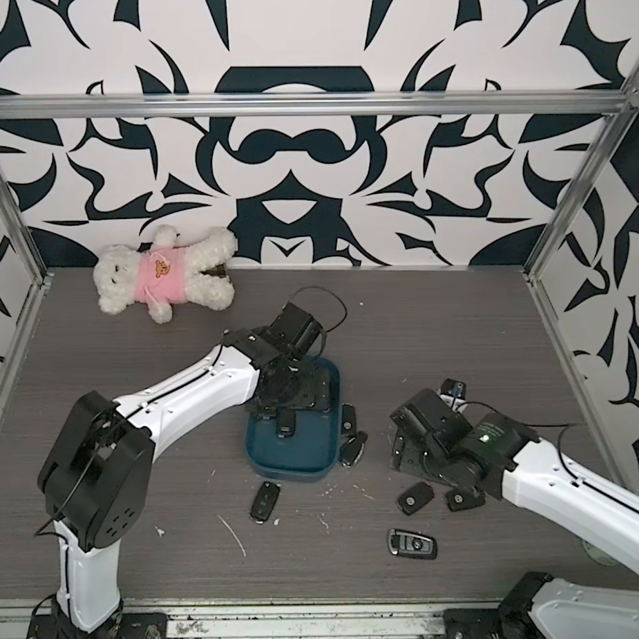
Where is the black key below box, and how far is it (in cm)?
(264, 501), 86.8 cm
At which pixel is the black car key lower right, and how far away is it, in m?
(455, 499), 0.873 m
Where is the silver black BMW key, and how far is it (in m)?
(402, 544), 0.828 m
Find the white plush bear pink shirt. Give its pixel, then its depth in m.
(161, 276), 1.101 m
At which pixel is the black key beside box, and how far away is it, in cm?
(354, 445), 94.6 cm
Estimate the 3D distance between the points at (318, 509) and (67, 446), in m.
0.51
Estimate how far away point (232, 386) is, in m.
0.59
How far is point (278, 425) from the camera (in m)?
0.95
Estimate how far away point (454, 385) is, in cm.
74.4
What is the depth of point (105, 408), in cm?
49.9
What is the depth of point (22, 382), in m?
1.03
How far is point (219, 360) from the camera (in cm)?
60.5
